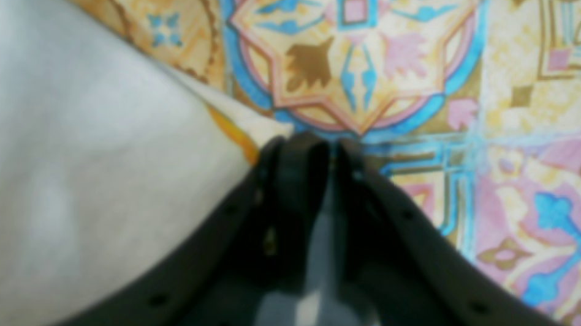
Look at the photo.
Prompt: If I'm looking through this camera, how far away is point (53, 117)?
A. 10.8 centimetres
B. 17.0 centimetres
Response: A

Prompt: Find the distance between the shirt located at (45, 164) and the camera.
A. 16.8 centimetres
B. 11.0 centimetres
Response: B

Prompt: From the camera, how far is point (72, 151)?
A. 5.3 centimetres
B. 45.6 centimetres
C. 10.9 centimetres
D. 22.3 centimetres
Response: C

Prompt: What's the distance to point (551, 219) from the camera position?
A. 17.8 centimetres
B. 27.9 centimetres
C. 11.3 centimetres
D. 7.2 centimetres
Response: C

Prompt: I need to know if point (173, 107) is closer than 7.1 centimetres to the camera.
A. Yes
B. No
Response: B

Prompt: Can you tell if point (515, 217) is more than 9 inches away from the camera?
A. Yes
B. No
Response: B

